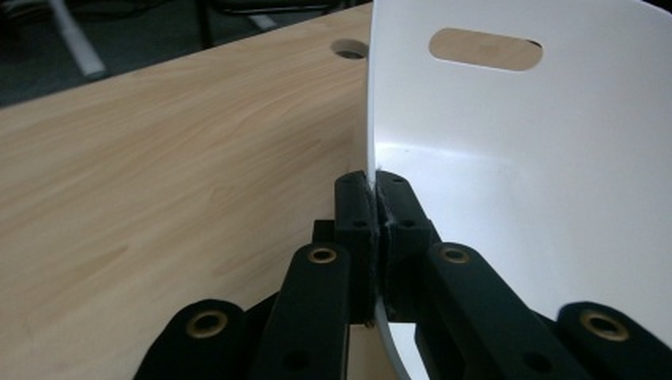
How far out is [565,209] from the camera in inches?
10.30

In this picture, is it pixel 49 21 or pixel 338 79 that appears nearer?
pixel 338 79

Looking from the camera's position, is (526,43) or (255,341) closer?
(255,341)

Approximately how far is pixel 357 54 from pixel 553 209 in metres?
0.283

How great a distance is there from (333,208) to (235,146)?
106 mm

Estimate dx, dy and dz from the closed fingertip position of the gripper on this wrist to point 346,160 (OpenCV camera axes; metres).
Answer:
(-0.001, -0.034, 0.192)

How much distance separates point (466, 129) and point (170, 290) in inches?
10.22

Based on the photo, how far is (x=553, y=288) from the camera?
238 mm

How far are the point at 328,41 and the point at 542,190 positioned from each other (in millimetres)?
301

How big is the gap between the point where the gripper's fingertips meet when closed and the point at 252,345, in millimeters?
61

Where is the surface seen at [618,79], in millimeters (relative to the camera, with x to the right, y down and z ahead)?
(192, -75, 232)

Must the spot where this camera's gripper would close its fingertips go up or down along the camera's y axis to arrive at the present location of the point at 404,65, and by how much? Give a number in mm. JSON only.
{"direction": "up", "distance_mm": 103}

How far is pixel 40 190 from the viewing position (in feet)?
0.830

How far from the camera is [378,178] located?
0.104 m

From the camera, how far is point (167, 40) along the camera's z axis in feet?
4.820

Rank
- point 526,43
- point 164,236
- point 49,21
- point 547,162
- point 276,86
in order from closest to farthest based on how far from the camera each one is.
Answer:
point 164,236
point 547,162
point 276,86
point 526,43
point 49,21

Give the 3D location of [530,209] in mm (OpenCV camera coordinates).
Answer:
(157, 15, 277)

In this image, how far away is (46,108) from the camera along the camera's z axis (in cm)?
30.7

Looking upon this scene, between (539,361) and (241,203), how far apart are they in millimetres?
239

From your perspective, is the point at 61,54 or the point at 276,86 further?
the point at 61,54

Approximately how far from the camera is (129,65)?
133.3cm

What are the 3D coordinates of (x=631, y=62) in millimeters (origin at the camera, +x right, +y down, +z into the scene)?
(194, -84, 225)

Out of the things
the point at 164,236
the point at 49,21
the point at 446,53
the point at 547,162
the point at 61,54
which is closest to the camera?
the point at 164,236

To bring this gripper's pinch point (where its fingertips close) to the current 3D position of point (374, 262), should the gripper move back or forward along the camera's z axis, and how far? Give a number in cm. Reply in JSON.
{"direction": "back", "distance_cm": 3.3}

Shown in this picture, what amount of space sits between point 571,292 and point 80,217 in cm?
34.9

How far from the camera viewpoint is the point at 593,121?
0.248 meters

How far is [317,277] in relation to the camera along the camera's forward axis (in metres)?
0.066
